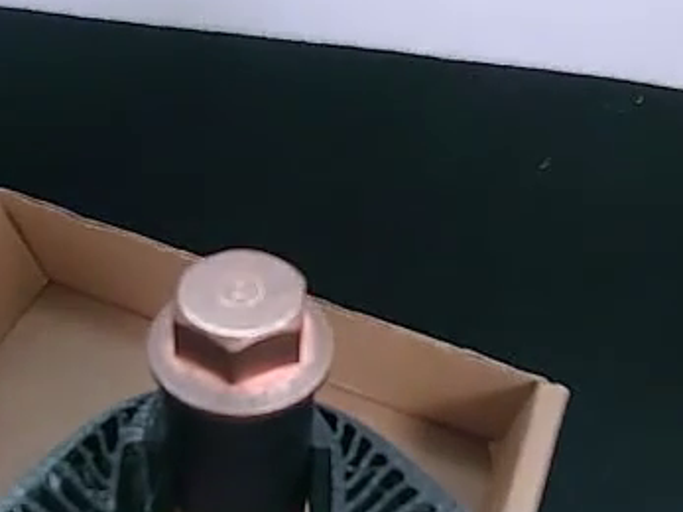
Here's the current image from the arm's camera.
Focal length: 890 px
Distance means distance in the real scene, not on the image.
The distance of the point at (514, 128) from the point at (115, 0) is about 143 mm.
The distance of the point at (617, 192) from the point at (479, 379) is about 96 mm.
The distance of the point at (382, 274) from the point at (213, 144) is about 71 mm.
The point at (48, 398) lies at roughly 233 mm from the camera.
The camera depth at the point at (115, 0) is 307 mm.
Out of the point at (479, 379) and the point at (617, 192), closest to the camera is the point at (479, 379).
